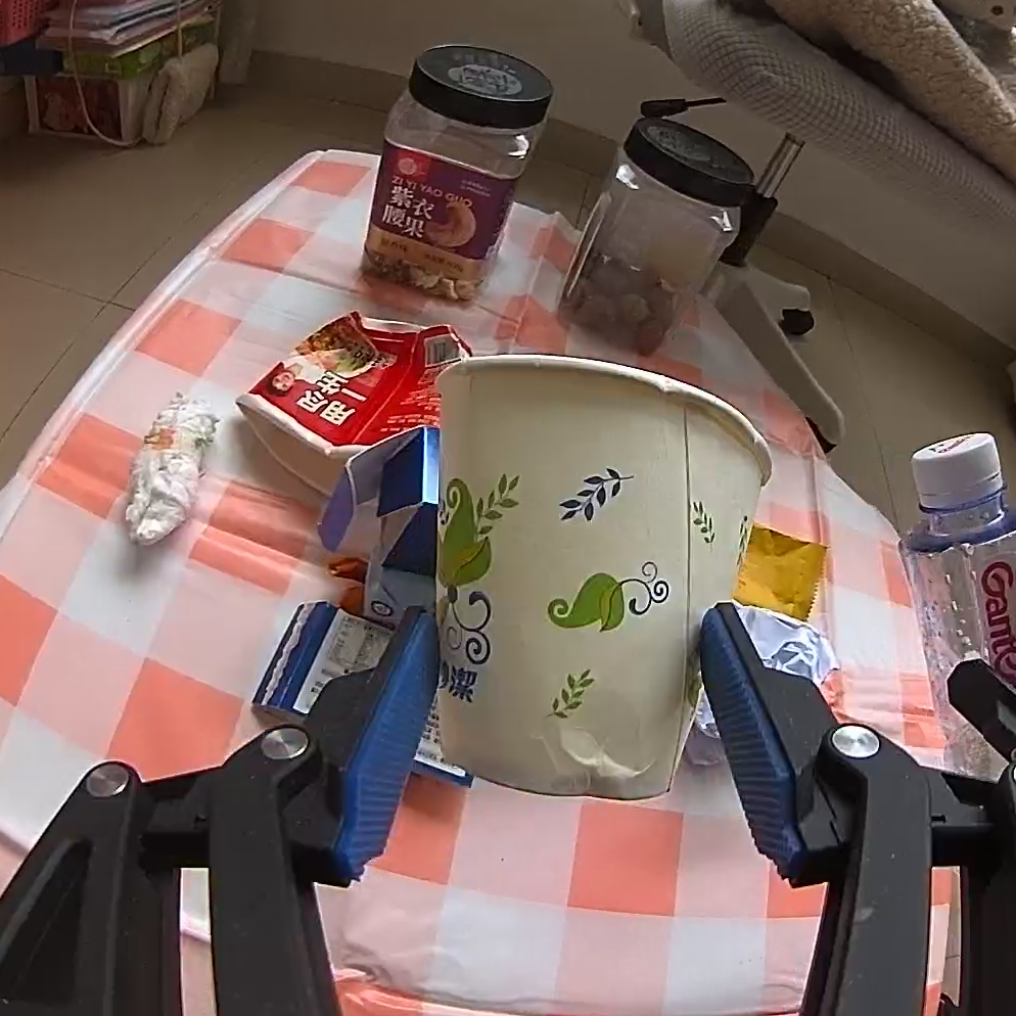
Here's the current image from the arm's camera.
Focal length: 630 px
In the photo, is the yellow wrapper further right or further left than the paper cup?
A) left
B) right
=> B
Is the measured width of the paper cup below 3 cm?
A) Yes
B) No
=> B
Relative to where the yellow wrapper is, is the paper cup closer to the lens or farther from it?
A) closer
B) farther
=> A
